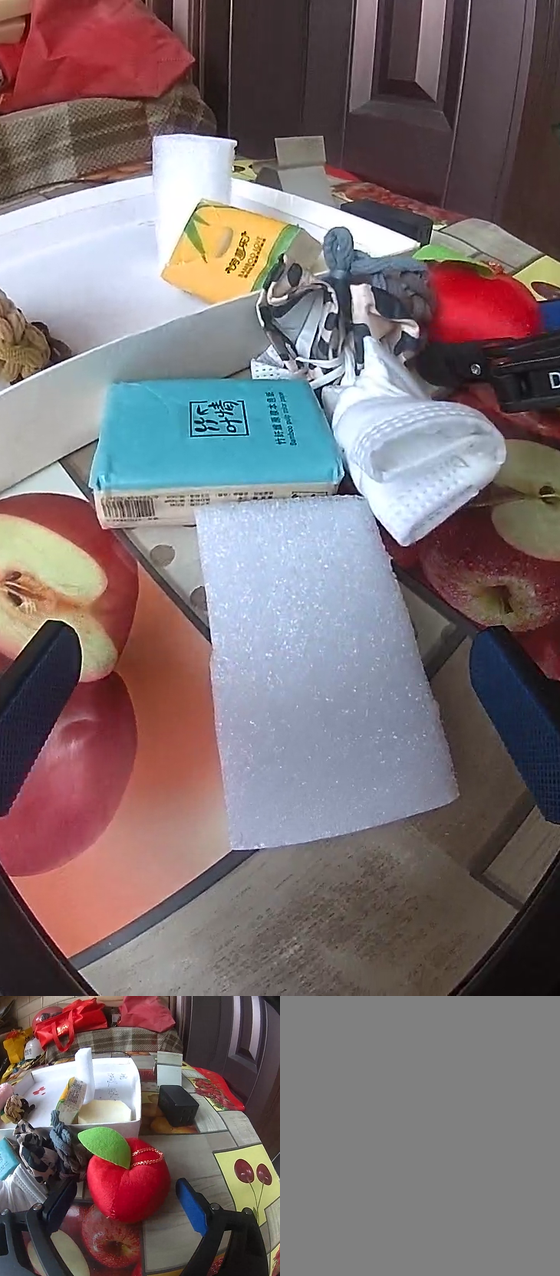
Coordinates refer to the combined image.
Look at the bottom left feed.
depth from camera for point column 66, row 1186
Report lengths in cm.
9 cm
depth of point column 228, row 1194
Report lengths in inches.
5 in
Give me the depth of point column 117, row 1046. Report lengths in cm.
55 cm
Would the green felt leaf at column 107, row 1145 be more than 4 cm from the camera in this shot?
Yes
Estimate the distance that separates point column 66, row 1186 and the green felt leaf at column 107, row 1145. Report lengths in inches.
2 in
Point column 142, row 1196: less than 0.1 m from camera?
Yes
